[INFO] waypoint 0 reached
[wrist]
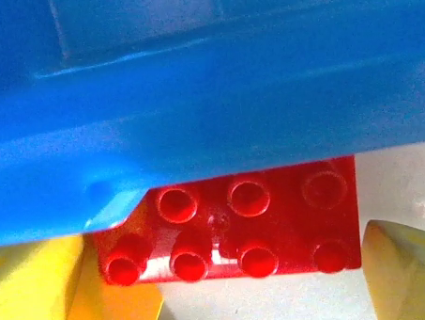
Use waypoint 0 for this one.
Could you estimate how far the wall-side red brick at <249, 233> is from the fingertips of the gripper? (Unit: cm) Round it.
I'd put it at 1 centimetre.
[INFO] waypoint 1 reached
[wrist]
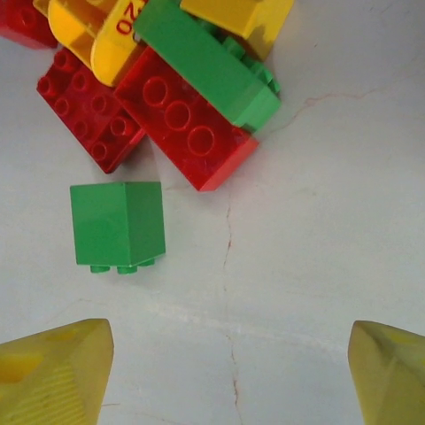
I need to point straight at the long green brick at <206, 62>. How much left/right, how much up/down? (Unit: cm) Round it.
Adjust 1 centimetre to the left and 6 centimetres up.
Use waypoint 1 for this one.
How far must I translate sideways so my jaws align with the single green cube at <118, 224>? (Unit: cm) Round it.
Should be 5 centimetres to the left.
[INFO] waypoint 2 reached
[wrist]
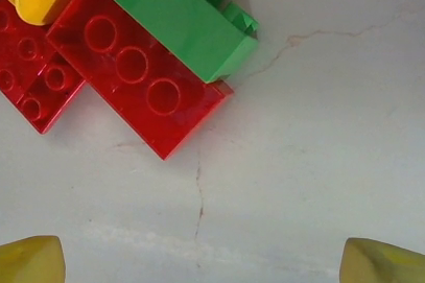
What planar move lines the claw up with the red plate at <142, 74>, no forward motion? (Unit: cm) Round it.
2 centimetres to the left and 2 centimetres up in the end effector's frame.
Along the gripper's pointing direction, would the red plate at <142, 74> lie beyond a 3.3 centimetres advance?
yes
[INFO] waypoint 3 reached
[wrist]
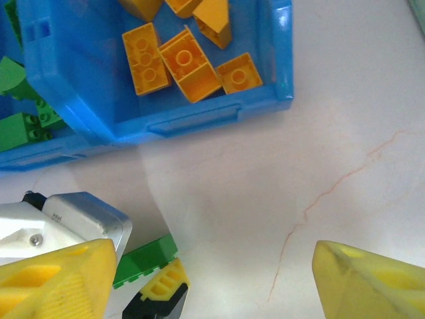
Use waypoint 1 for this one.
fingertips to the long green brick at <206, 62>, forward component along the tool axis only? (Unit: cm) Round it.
That'd be 8 centimetres.
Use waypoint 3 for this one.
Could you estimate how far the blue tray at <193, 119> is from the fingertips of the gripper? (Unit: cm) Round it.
About 13 centimetres from the blue tray at <193, 119>.
